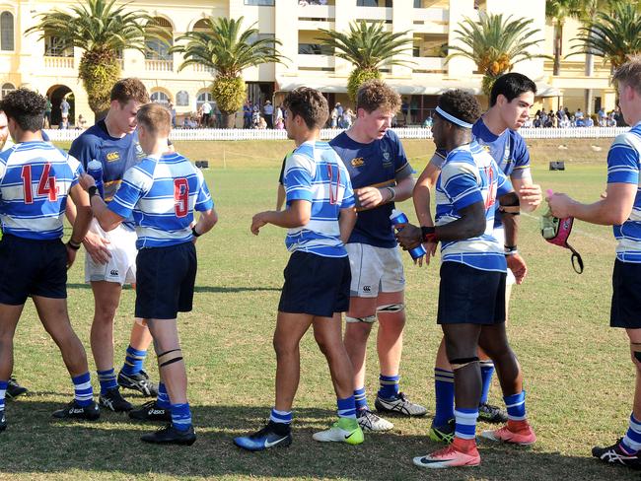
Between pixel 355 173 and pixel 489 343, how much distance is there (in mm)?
1673

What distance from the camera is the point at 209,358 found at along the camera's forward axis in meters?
8.01

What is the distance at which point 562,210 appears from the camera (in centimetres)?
542

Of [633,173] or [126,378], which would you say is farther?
[126,378]

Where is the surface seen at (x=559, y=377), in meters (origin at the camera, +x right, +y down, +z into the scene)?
(2.04, 1.17, 7.51)

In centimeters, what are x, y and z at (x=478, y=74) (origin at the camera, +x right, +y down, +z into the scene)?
(1340, -1407, 7450)

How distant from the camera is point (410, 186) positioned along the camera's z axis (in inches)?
268

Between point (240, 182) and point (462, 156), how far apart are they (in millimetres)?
25061

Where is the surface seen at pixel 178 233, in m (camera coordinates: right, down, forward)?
(-0.95, -0.05, 5.92)

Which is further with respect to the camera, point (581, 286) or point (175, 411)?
point (581, 286)

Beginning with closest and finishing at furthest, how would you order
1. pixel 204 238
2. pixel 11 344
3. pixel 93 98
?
1. pixel 11 344
2. pixel 204 238
3. pixel 93 98

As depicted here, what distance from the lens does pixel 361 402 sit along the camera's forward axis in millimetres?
6473

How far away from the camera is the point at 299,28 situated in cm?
7150

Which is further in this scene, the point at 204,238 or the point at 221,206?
the point at 221,206

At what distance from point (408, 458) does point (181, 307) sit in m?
1.85

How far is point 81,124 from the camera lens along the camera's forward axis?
187ft

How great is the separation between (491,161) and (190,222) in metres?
2.06

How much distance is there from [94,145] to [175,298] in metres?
1.63

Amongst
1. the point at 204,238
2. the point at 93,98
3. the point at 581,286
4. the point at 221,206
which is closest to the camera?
the point at 581,286

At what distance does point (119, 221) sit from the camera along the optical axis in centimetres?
582

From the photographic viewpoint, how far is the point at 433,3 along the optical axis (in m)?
78.2

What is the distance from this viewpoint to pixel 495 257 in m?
5.63

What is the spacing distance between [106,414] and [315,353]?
231 centimetres
